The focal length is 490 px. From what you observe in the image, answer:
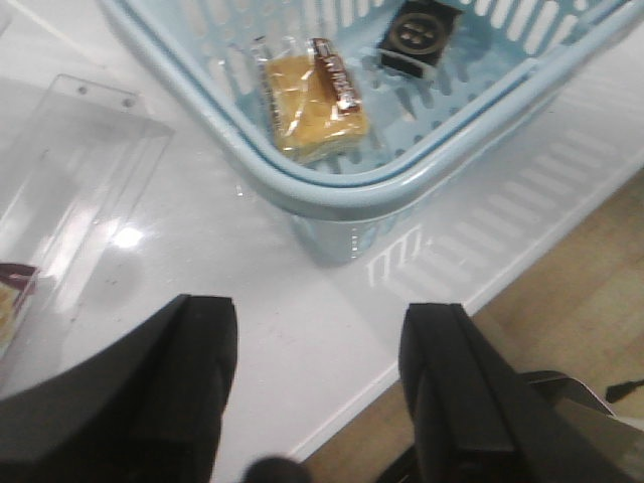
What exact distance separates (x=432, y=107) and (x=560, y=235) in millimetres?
152

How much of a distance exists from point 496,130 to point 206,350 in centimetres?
17.8

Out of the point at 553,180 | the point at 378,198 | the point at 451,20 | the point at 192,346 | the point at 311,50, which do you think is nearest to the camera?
the point at 192,346

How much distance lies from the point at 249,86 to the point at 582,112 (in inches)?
11.55

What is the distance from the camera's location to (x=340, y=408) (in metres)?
0.351

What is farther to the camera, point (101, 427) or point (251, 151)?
point (251, 151)

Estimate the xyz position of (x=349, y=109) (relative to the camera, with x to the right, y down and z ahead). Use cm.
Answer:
(2.1, -8.5, 38.1)

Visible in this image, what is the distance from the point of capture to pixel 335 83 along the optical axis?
380 millimetres

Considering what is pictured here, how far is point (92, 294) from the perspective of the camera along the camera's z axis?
389 millimetres

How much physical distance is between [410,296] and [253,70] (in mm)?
223

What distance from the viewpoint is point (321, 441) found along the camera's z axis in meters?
0.343

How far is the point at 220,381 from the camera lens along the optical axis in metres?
0.098

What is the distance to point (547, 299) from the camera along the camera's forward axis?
1128 mm

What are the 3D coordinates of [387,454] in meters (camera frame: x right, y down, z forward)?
(0.140, 0.507, 1.072)

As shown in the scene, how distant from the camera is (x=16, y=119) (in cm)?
46.1

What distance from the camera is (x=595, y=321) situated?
43.45 inches

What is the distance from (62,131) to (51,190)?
6.1cm

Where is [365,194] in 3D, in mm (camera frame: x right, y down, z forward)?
(18, -10, 207)

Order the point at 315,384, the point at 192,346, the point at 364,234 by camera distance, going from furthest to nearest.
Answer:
the point at 315,384, the point at 364,234, the point at 192,346

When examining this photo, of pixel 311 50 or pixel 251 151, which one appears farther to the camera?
pixel 311 50

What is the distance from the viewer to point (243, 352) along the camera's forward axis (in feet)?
1.209

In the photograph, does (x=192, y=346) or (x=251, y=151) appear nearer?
(x=192, y=346)

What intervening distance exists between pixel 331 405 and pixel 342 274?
3.79 inches
